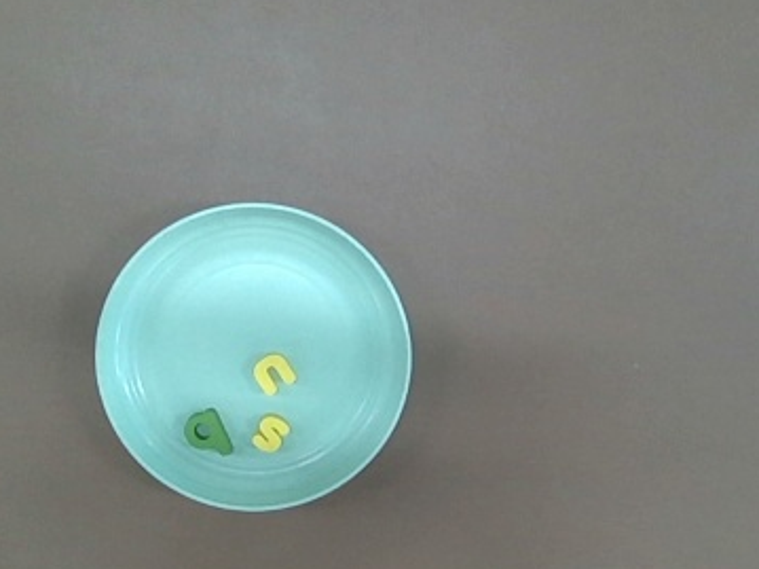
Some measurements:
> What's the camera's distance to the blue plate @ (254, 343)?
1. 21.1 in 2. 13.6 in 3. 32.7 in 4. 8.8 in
1
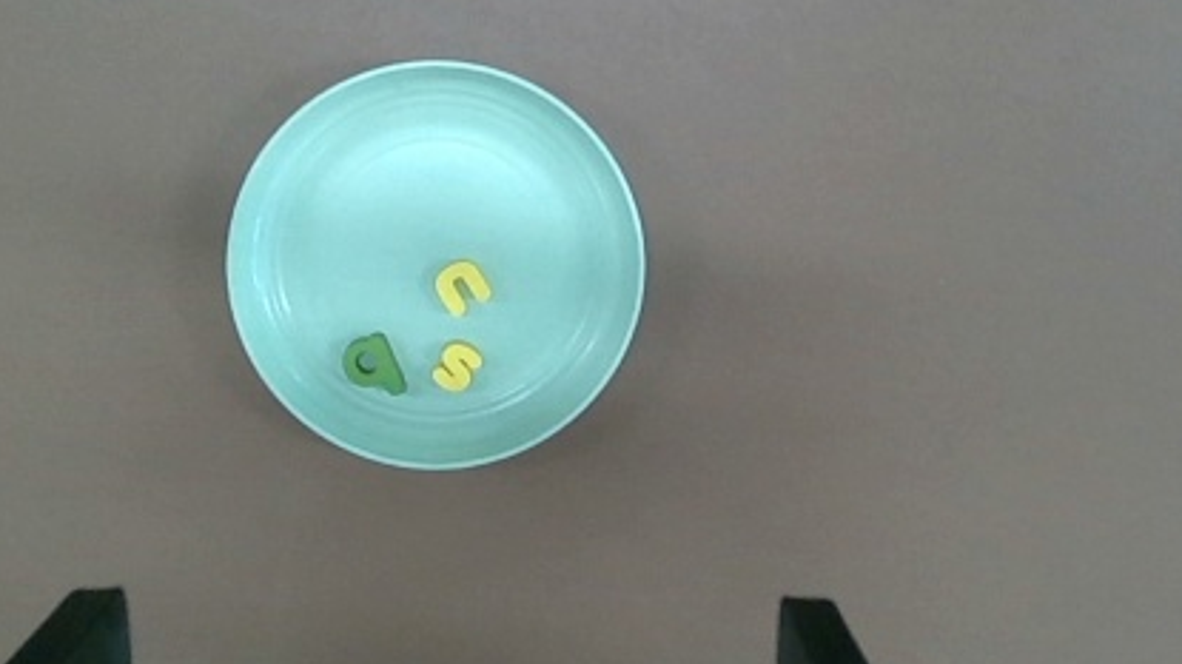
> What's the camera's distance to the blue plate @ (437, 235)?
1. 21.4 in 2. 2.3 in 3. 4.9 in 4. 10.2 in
1
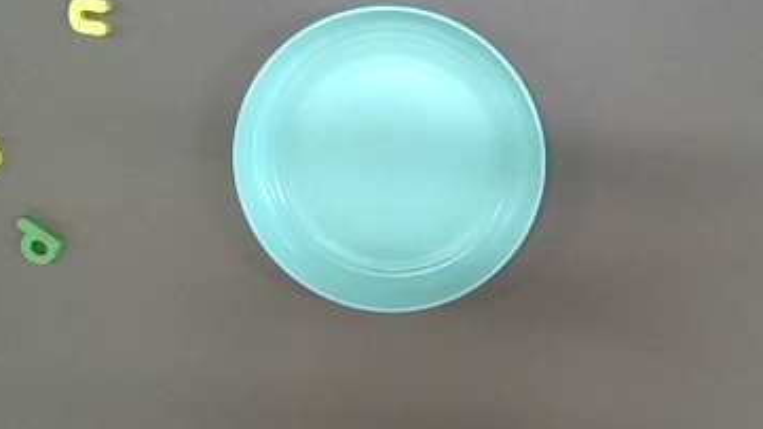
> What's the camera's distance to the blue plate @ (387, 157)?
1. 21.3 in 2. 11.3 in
1
